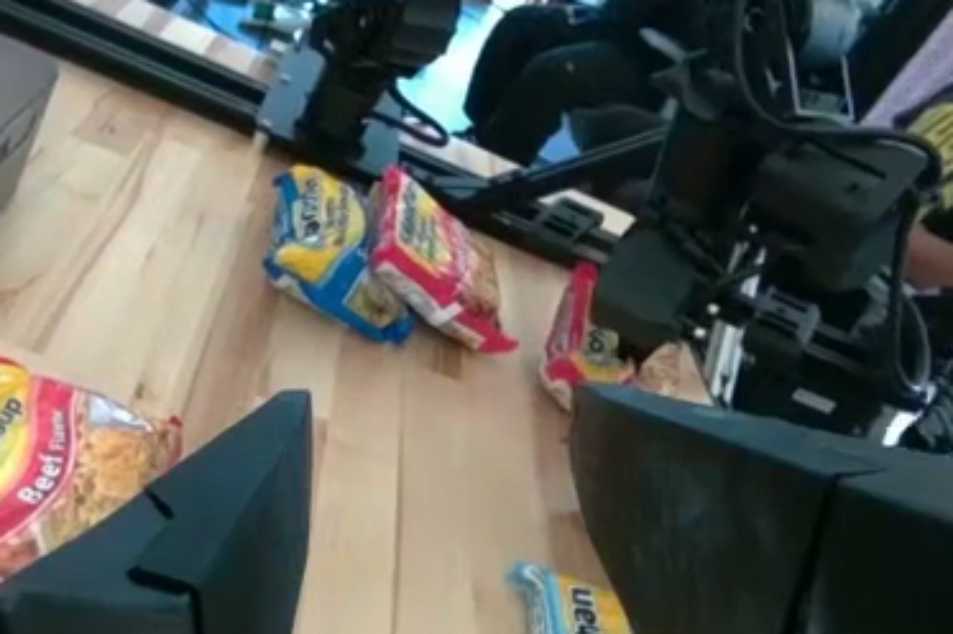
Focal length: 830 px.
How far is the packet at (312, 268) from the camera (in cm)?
54.2
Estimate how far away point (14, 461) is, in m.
0.328
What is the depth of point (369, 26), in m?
0.638
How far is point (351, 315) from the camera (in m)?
0.528
